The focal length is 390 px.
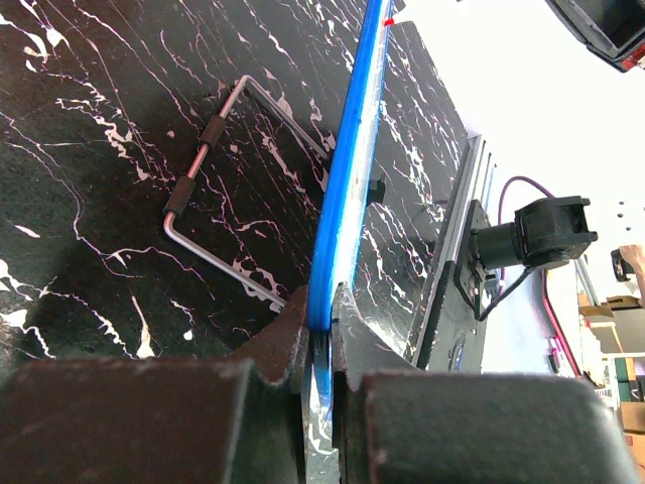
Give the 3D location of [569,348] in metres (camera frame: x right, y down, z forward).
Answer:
(0.575, 0.240, 0.909)

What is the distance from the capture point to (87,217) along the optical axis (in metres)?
0.20

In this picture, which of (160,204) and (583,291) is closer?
(160,204)

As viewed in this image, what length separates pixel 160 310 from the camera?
0.22m

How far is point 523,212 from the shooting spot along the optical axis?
52.9cm

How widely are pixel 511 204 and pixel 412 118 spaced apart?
16.22 inches

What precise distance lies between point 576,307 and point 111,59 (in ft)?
3.97

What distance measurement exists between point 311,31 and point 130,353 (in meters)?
0.35

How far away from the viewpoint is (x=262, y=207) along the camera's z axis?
290 mm

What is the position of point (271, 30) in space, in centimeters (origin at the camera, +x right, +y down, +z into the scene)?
(-4.7, -19.2, 34.8)

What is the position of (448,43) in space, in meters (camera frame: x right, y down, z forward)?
(0.224, -0.361, 0.697)

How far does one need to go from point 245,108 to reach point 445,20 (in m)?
0.54

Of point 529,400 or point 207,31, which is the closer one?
point 529,400

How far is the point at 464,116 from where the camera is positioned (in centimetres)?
77.3

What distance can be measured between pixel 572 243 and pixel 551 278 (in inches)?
19.78

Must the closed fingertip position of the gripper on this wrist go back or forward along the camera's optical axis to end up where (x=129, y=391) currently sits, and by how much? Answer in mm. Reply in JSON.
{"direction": "back", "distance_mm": 117}

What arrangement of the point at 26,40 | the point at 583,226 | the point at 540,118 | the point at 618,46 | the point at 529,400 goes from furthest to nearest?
the point at 540,118 > the point at 583,226 > the point at 618,46 > the point at 26,40 > the point at 529,400

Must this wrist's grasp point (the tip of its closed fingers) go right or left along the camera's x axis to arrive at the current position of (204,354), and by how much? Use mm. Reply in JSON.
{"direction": "left", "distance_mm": 68}

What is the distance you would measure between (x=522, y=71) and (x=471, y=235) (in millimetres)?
348

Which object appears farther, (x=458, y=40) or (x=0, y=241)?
(x=458, y=40)

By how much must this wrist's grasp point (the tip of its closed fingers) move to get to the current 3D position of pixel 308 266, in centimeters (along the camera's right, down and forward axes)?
(-1.0, -0.3, 16.4)

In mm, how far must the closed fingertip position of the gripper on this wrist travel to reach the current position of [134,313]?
113

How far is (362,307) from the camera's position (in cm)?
36.0

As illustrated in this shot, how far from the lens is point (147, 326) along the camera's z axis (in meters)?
0.21

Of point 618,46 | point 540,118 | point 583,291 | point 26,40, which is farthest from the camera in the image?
point 583,291

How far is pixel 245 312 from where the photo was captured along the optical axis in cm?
25.7

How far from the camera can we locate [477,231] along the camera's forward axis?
57.5cm
